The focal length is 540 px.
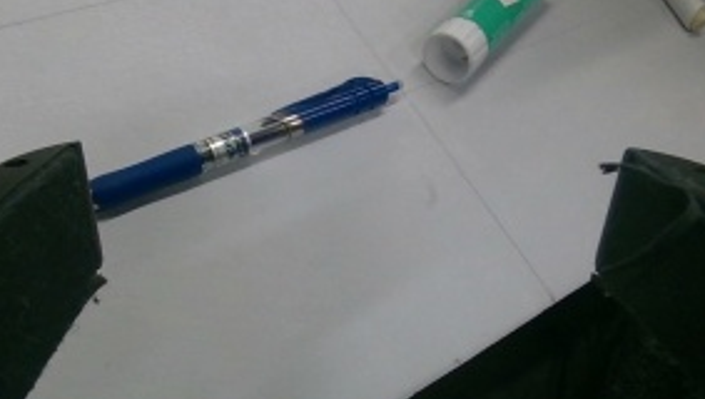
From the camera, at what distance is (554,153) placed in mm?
250

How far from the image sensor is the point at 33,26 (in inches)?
8.34

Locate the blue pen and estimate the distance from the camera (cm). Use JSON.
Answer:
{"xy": [245, 143], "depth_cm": 20.2}

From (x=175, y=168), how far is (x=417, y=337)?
105 millimetres

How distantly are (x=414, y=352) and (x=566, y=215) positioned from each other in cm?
9.4

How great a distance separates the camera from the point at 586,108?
269 mm

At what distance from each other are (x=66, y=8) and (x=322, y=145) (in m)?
0.12

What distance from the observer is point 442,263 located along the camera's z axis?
0.685 ft

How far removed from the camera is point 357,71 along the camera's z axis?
0.801 feet

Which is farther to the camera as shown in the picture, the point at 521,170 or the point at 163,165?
the point at 521,170

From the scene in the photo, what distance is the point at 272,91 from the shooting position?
0.744 feet

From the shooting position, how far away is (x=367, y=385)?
0.18 m

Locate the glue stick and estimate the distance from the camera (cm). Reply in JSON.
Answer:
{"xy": [494, 6], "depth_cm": 24.9}

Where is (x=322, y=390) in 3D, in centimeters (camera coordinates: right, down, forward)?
(-1.0, 6.2, 17.4)

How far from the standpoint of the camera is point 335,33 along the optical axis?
0.25m

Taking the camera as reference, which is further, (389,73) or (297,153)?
(389,73)

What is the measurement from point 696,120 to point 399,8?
159mm

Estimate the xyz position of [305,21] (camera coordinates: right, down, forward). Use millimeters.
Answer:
(-22, -82, 250)

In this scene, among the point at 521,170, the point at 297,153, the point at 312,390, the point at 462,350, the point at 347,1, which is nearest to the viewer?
the point at 312,390
